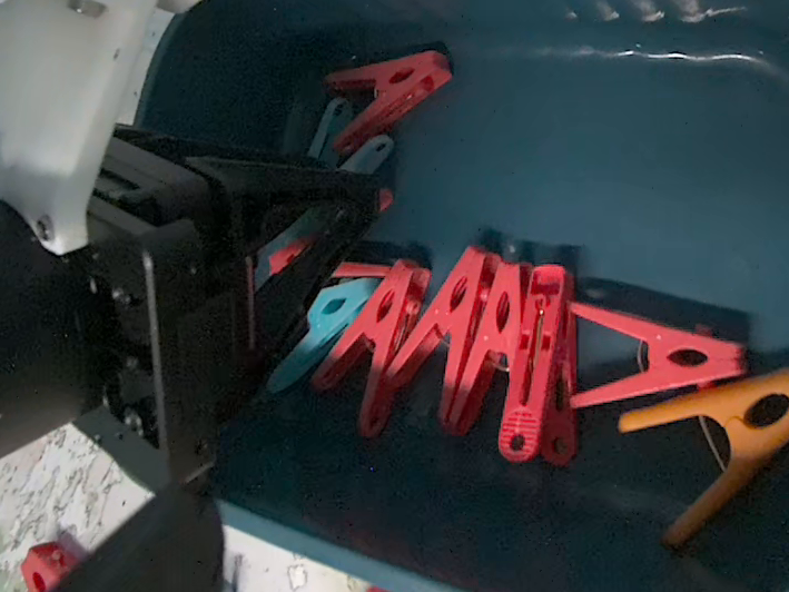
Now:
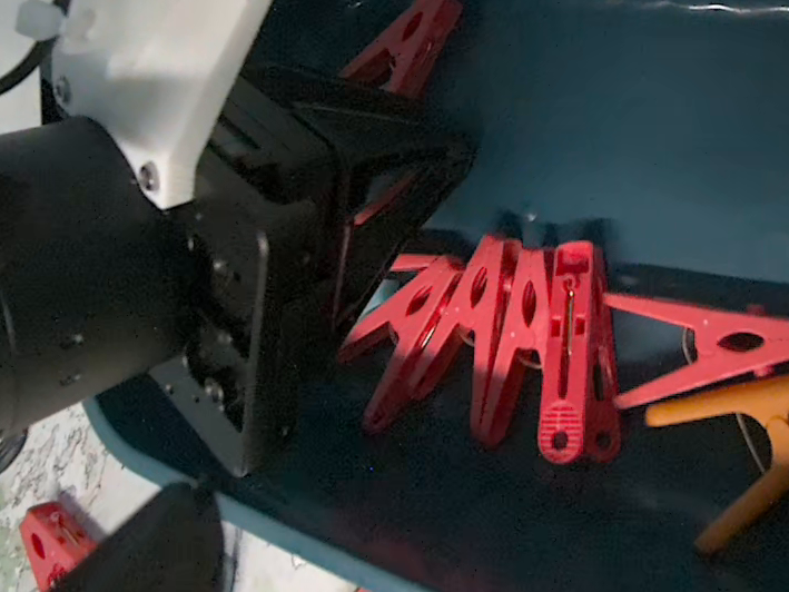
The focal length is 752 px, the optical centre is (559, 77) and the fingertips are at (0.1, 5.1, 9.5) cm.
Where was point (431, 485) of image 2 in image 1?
[418, 489]
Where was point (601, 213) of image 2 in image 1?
[574, 239]
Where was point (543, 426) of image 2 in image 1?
[504, 428]
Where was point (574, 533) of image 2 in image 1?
[553, 530]
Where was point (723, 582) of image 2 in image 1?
[687, 568]
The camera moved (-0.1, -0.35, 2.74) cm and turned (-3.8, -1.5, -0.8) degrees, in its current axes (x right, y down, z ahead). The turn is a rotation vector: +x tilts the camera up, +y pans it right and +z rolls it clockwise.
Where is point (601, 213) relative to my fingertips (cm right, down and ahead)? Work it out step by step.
In image 1: (574, 239)
Lens distortion: small, but non-square pixels can throw off triangulation
Estimated depth: about 23.2 cm
Right of the camera: about 1.3 cm
Down from the camera: about 3.9 cm
From the fingertips = (right, down, depth) - fingertips = (1.3, 3.9, 23.2) - (0.1, 5.1, 9.5) = (1.2, -1.2, 13.7) cm
Would the fingertips close on that exact spot? no
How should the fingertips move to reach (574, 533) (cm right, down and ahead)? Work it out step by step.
In image 1: (553, 530)
Lens distortion: small
Corrected for the turn = (553, 530) rotated by (3.8, 1.5, 0.8) degrees = (567, 465)
Disparity in y = 465 - 533 = -68 px
Pixels from centre = 465 - 77 = 388 px
Depth = (focal length * move down - pixels from centre * move ahead) / disparity = (752 * (-0.35) - 388 * 2.74) / (-68) = (-263.2 - 1063.12) / (-68) = -1326.32 / (-68) = 19.5 cm
Right of the camera: about 0.4 cm
Down from the camera: about 11.1 cm
From the fingertips = (right, down, depth) - fingertips = (0.4, 11.1, 19.5) - (0.1, 5.1, 9.5) = (0.3, 6.0, 10.0) cm
Would the fingertips close on that exact spot? no
